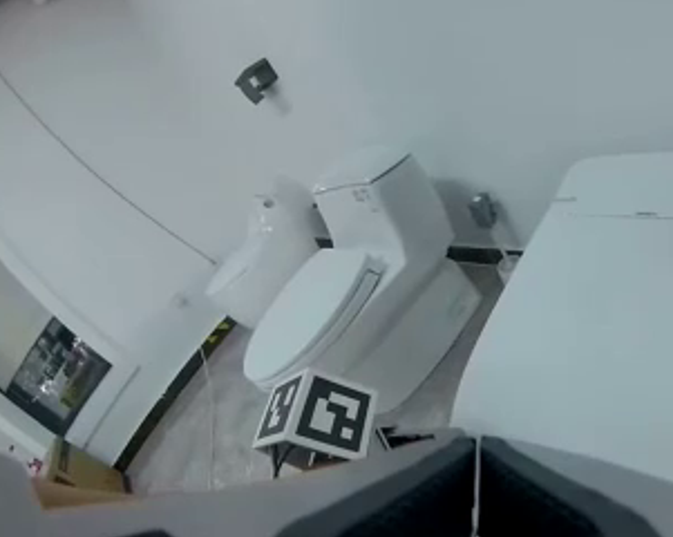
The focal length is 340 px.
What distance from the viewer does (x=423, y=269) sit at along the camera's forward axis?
3.159 ft

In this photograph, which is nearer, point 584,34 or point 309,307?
point 584,34

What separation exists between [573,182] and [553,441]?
0.489 metres

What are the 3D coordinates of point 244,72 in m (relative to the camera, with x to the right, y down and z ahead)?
(-0.429, -0.803, 1.397)

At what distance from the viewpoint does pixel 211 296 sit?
75.17 inches

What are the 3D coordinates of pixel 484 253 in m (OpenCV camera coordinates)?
(0.568, -0.060, 1.236)

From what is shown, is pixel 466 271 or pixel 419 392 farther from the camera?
pixel 466 271

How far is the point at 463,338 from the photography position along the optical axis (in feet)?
3.579

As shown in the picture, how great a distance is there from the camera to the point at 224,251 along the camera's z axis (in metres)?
2.605

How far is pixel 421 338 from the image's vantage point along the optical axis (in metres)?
1.057

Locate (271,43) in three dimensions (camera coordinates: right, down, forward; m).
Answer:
(-0.306, -0.856, 1.256)

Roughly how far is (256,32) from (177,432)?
7.535ft

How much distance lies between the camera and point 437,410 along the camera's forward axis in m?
0.973

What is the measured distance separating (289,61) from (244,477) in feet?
5.771

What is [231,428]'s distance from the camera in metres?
1.824

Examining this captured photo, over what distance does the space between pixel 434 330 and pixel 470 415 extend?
2.347ft

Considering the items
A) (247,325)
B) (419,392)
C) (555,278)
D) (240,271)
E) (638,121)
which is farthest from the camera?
(247,325)

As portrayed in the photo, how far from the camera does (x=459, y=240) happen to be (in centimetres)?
129.7

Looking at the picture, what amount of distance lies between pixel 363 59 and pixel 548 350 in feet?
3.267

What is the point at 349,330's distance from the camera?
887 millimetres

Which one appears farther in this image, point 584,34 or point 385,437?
point 584,34

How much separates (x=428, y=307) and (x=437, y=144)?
0.529 metres

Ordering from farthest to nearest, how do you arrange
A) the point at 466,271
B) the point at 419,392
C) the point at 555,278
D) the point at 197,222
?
the point at 197,222 → the point at 466,271 → the point at 419,392 → the point at 555,278
